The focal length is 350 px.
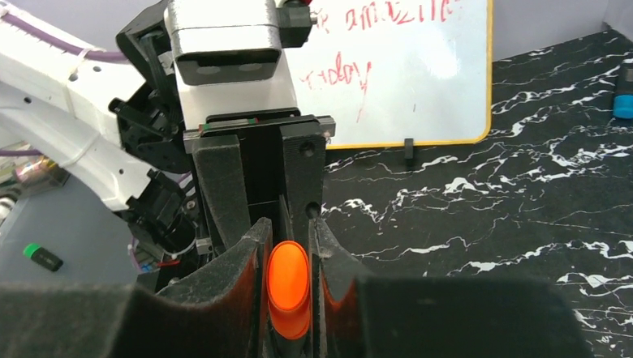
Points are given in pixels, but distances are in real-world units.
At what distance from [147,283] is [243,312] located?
1.711ft

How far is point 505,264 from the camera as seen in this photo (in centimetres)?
41.8

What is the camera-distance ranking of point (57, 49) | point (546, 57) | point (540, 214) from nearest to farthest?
point (57, 49) → point (540, 214) → point (546, 57)

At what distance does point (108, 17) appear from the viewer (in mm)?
593

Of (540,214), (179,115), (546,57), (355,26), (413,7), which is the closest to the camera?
(179,115)

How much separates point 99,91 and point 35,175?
691 millimetres

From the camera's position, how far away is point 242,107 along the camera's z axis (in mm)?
181

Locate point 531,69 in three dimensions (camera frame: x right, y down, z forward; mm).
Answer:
(371, -190, 615)

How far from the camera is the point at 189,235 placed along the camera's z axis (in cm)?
54.1

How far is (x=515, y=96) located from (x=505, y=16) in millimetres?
166

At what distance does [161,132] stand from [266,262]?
191 mm

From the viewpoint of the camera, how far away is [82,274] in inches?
23.43

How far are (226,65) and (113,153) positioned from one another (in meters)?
0.352

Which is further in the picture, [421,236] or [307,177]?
[421,236]

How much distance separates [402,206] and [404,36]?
245 millimetres

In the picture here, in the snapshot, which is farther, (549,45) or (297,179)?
(549,45)

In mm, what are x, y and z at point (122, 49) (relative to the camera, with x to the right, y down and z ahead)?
(-126, -84, 223)

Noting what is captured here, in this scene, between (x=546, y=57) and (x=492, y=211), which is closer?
(x=492, y=211)

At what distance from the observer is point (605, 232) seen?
411mm

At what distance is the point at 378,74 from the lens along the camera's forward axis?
0.536 metres

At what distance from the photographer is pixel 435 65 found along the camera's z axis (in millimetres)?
505

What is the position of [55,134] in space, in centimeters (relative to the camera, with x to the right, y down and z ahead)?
(-28.9, -4.9, 37.9)

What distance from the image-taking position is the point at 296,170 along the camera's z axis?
0.570 feet
